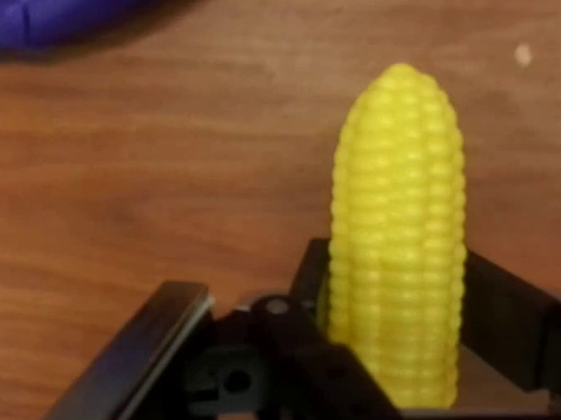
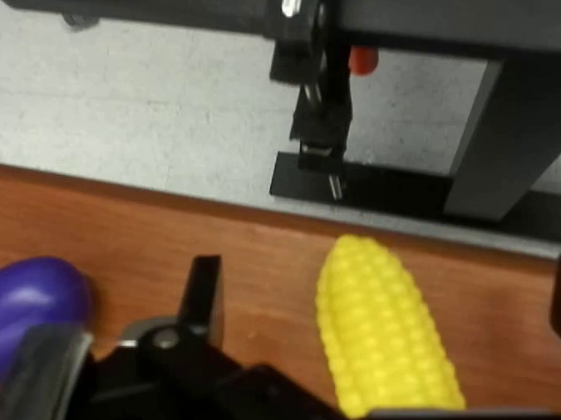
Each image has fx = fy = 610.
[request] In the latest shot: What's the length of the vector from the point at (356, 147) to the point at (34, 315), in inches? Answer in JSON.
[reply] {"result_in": 33.4}
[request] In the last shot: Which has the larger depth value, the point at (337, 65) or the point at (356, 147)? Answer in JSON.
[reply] {"result": "point at (356, 147)"}
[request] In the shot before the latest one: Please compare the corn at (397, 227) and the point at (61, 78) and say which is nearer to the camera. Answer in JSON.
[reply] {"result": "corn at (397, 227)"}
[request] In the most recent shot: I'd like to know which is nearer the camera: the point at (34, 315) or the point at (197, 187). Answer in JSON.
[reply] {"result": "point at (34, 315)"}
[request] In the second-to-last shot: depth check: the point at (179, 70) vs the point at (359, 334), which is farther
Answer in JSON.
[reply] {"result": "point at (179, 70)"}
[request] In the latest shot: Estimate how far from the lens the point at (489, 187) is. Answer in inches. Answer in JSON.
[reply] {"result_in": 23.9}
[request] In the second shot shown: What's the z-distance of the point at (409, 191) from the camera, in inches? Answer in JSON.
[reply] {"result_in": 36.4}
